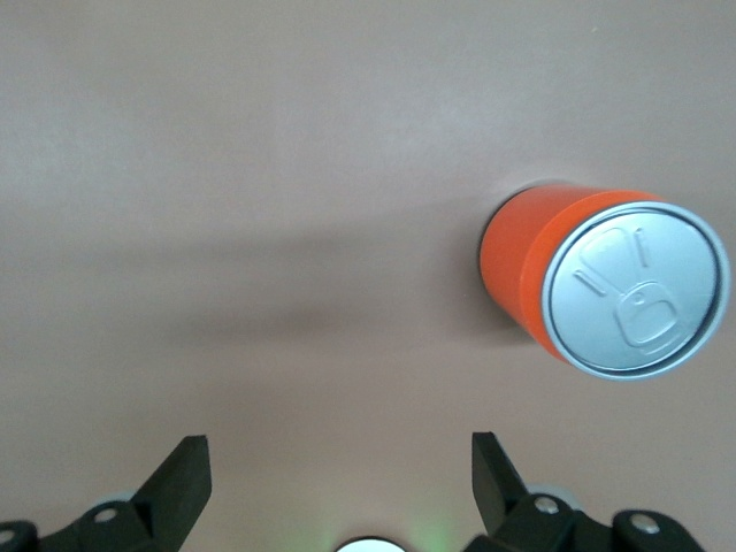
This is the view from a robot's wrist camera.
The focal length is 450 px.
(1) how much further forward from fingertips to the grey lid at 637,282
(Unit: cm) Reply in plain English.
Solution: The fingertips would draw level with the grey lid at 637,282 after a forward move of 22.5 cm.
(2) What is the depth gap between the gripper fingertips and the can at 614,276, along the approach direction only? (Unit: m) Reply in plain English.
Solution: Projected onto the approach axis, the distance from the fingertips to the can at 614,276 comes to 0.225 m.
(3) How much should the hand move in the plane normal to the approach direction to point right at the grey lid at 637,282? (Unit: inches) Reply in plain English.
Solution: The alignment correction needed for the grey lid at 637,282 in the tool frame is 9.7 in to the right and 1.2 in up.
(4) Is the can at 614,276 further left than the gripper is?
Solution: No
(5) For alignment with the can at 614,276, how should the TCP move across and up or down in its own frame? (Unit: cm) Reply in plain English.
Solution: To center the can at 614,276 on the tool axis, the gripper moves 22.5 cm to the right and 3.5 cm up.
